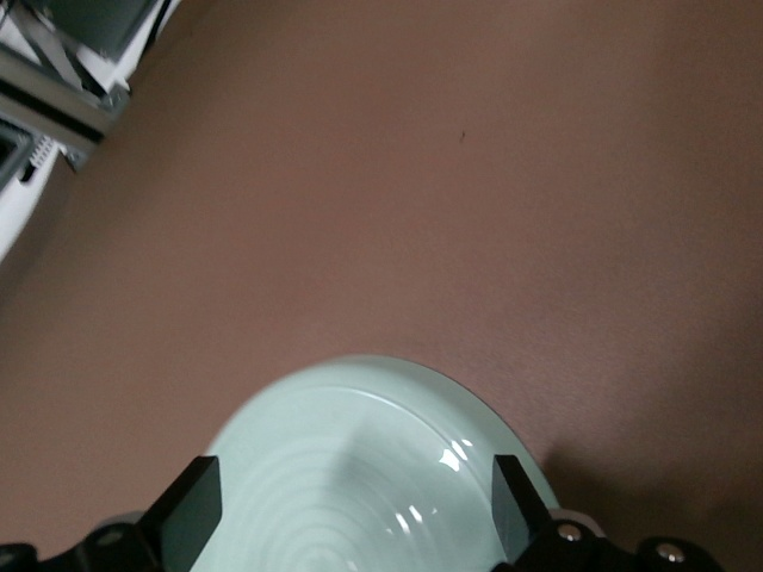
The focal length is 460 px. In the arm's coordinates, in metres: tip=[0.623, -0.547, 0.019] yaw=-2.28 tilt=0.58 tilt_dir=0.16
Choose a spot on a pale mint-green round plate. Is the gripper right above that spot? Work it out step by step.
Pale mint-green round plate: pixel (355, 465)
Going straight down, the gripper lands at: (357, 465)
Gap right in the picture ≈ 0.000 m
Gap up in the picture ≈ 0.000 m
Picture right, in the arm's axes = (cos(yaw), sin(yaw)) = (cos(-2.28), sin(-2.28)) = (-0.651, -0.759)
Picture up, in the arm's axes = (-sin(yaw), cos(yaw)) = (0.759, -0.651)
Move = gap right * picture right + gap up * picture up = 0.000 * (-0.651, -0.759) + 0.000 * (0.759, -0.651) = (0.000, 0.000) m
New position = tip + move = (0.623, -0.547) + (0.000, 0.000) = (0.623, -0.547) m
Distance to move = sqrt(0.000^2 + 0.000^2) = 0.000 m
Lined up (within 0.02 m)? 0.000 < 0.02, so yes
